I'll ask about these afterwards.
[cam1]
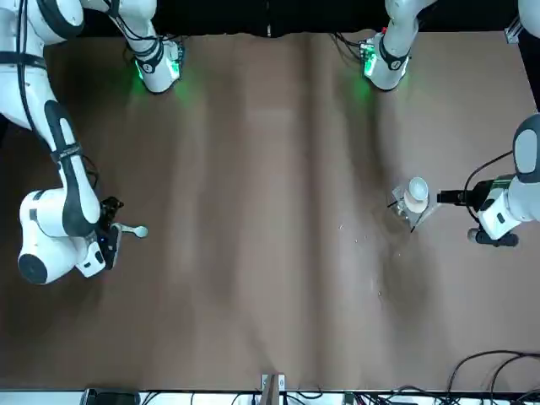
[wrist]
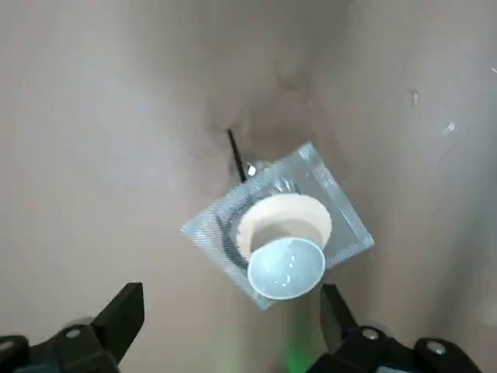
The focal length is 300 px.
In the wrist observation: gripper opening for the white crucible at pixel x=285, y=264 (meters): 0.066
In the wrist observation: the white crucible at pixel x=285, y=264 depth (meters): 0.251
